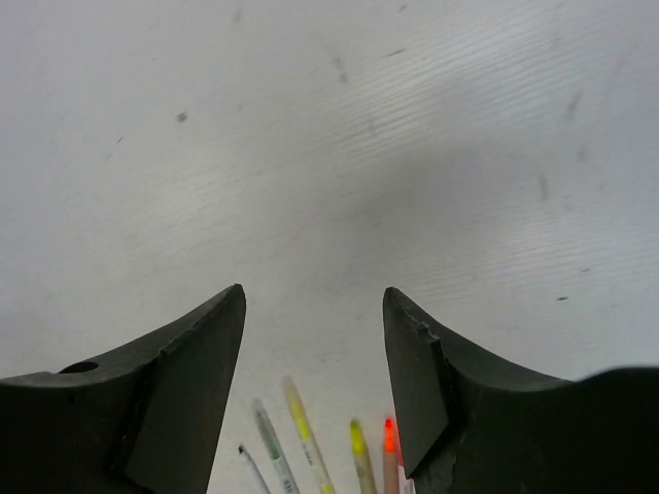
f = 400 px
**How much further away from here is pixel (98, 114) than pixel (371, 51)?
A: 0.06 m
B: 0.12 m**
A

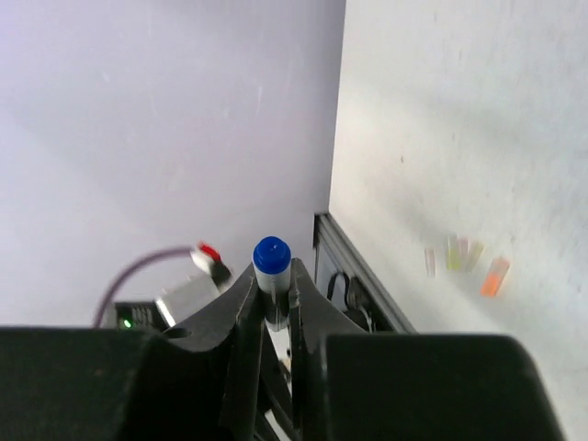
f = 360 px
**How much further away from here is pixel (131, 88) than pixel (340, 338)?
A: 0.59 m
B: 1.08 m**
A

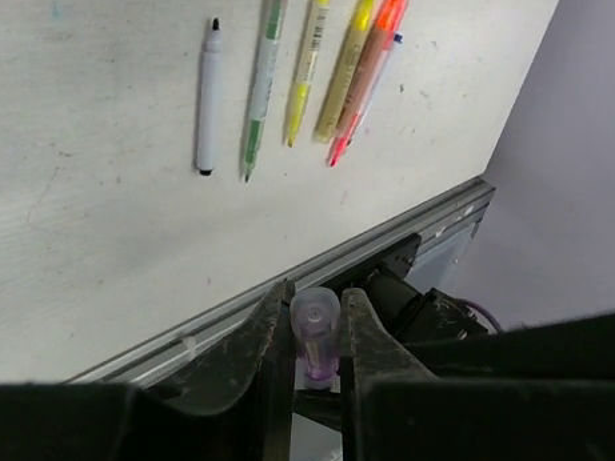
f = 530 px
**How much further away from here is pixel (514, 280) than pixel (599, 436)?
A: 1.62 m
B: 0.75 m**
B

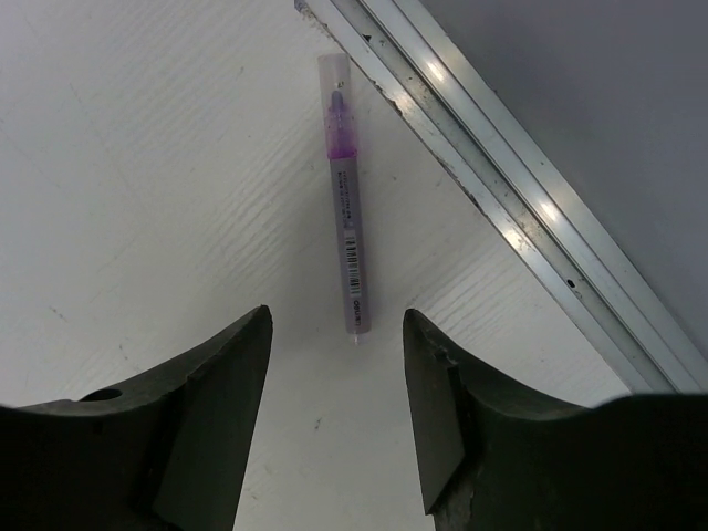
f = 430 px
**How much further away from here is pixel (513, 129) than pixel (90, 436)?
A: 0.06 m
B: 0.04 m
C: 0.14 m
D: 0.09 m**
C

